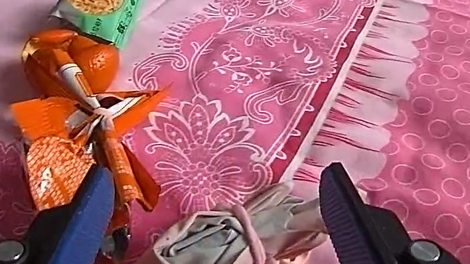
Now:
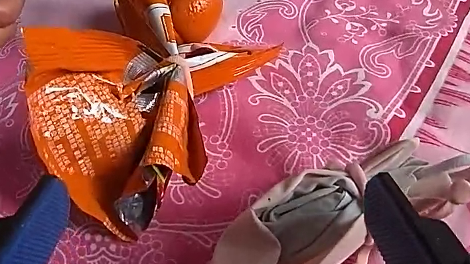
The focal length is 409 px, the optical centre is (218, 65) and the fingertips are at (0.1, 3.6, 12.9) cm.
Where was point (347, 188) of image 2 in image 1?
[233, 225]
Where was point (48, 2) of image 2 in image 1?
out of view
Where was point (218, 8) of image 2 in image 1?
[116, 63]
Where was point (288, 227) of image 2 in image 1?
[186, 260]
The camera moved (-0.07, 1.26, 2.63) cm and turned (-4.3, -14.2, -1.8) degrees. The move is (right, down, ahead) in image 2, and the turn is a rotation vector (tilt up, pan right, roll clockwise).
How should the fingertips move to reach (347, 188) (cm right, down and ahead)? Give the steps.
Same point in image 1: (233, 225)
Lens distortion: too large to triangulate
Depth by eye ≈ 12.7 cm
Right of the camera ≈ 4.3 cm
Down from the camera ≈ 4.1 cm
Offset = (right, down, depth) − fingertips = (4.3, 4.1, 12.7) − (0.1, 3.6, 12.9) = (4.2, 0.5, -0.2) cm
Between the fingers? maybe
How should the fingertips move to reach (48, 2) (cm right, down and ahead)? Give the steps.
Same point in image 1: out of view, so can't triangulate
Depth by eye ≈ 32.0 cm
Right of the camera ≈ -14.2 cm
Down from the camera ≈ -5.3 cm
Offset = (right, down, depth) − fingertips = (-14.2, -5.3, 32.0) − (0.1, 3.6, 12.9) = (-14.3, -8.9, 19.1) cm
Between the fingers? no
